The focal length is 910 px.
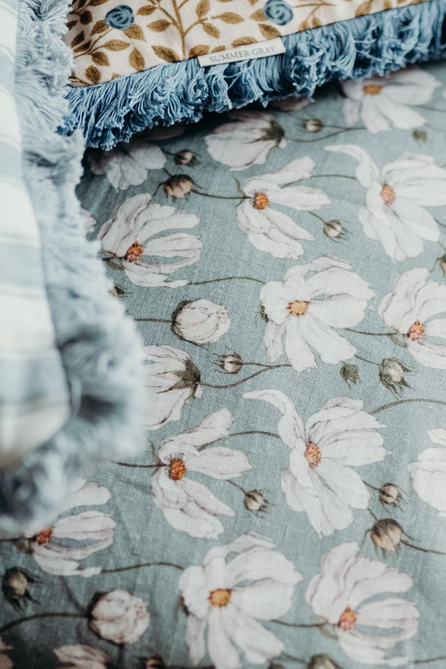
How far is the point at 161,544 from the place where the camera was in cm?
50

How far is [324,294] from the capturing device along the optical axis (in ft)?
1.85

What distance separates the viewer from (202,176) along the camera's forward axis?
24.1 inches

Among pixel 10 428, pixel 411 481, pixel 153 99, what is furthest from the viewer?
pixel 153 99

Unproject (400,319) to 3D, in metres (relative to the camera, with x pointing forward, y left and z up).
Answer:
(0.56, -0.11, 0.01)

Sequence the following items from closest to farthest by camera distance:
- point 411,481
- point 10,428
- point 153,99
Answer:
point 10,428, point 411,481, point 153,99

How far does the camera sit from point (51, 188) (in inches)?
20.2

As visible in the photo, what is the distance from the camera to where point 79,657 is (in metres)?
0.49

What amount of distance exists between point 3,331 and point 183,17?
280 mm

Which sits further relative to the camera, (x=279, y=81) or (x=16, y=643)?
(x=279, y=81)

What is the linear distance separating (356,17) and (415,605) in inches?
15.6

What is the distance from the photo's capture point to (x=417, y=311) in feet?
1.84

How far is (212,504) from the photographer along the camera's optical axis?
0.50 m

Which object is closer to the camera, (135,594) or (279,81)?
(135,594)

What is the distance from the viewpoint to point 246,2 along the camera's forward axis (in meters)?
0.62

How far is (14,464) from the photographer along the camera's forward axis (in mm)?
432

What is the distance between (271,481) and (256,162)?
0.74 feet

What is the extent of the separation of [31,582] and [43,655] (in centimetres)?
4

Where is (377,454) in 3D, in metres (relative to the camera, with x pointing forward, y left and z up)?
(0.51, -0.09, -0.07)

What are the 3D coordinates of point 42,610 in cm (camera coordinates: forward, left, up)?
(50, 10, -15)

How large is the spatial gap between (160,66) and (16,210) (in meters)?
0.18

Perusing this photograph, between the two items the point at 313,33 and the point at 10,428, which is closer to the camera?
the point at 10,428

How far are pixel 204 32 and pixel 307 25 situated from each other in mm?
71
